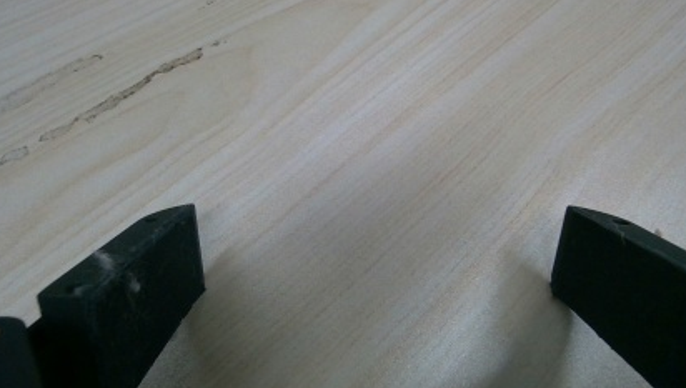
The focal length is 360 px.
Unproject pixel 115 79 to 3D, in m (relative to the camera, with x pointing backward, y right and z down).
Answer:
(-0.132, -0.084, -0.043)

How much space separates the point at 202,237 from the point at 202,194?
0.044 ft

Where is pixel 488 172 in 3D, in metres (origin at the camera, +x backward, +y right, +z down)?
(-0.113, 0.046, -0.007)

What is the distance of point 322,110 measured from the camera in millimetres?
125

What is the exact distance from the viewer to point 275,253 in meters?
0.104

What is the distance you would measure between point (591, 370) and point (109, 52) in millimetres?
189

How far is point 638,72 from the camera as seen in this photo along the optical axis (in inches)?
5.15

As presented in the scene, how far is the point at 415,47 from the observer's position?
13.8cm

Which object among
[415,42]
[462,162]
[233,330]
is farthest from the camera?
[415,42]

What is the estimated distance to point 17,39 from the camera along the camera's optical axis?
14.2 centimetres

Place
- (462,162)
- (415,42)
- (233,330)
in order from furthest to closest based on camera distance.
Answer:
(415,42) → (462,162) → (233,330)

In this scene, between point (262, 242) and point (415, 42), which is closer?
point (262, 242)

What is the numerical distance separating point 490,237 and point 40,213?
135 mm

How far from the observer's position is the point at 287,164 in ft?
0.378

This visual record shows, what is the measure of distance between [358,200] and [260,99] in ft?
0.171

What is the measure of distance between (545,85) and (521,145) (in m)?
0.029

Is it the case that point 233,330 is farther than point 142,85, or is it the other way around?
point 142,85

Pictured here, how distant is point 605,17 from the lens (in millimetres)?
144

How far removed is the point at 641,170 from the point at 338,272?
0.331 ft

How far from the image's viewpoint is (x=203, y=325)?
9.0cm

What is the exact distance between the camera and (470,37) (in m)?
0.140

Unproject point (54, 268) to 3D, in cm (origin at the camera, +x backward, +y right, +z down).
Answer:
(-10.2, -8.2, 2.1)

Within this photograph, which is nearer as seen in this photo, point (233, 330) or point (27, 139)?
point (233, 330)
